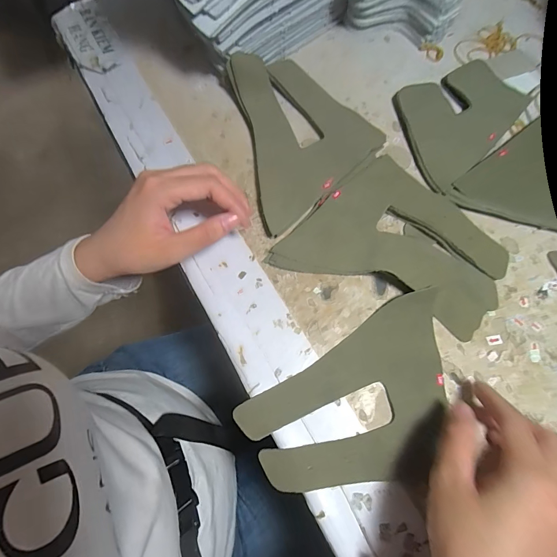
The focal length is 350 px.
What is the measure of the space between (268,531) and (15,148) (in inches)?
73.64

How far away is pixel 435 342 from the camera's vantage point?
0.914ft

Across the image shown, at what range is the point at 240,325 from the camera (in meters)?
0.288

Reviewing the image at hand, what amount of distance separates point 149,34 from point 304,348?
1.323 ft

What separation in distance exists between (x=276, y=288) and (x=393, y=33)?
0.327 m

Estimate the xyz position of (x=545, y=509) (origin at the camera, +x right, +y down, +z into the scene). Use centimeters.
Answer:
(13.2, 11.4, 17.2)

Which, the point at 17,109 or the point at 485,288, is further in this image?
the point at 17,109

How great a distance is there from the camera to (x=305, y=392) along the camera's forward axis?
0.883 feet

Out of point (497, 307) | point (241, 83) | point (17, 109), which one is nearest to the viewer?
point (497, 307)

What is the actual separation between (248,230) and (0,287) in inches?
8.18

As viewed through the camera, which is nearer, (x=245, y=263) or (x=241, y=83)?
(x=245, y=263)

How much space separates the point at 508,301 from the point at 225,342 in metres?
0.238

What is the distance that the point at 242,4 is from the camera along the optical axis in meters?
0.292

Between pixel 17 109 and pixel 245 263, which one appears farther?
pixel 17 109

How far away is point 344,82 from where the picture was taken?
0.366m

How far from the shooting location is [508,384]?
26.8 cm

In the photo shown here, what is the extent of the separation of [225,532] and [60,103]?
1737mm

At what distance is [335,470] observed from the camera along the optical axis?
25.1 centimetres

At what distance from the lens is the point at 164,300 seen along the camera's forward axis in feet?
3.999

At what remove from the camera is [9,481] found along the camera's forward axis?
0.153 metres

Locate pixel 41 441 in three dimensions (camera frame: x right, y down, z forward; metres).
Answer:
(-0.117, 0.080, 0.171)

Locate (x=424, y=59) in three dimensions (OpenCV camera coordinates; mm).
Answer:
(159, -240, 379)

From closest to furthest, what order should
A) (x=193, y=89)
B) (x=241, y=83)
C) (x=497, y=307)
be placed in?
(x=497, y=307), (x=241, y=83), (x=193, y=89)
